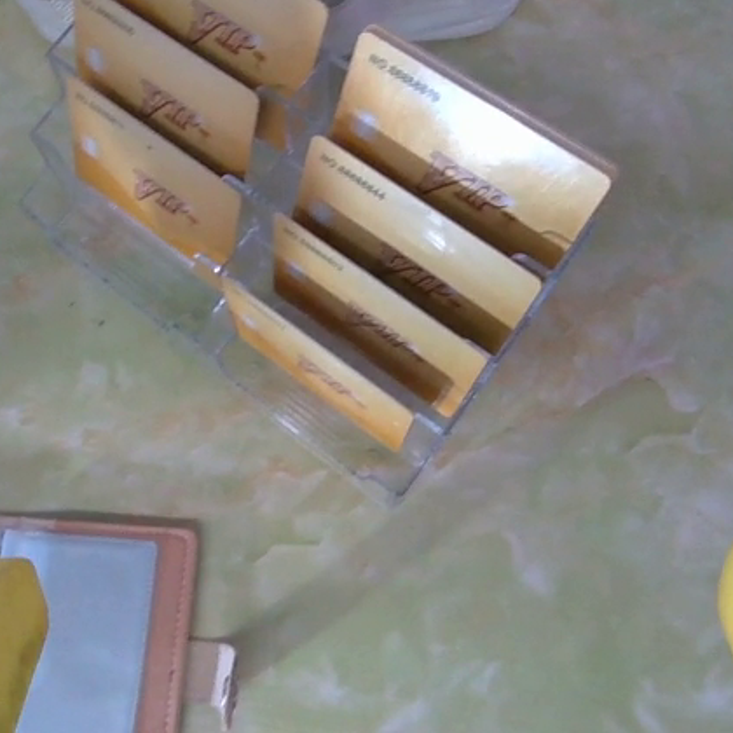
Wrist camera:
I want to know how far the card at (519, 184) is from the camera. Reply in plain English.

Somewhere near 19.4 cm.

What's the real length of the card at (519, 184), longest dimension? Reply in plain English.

Best guess, 8.4 cm.

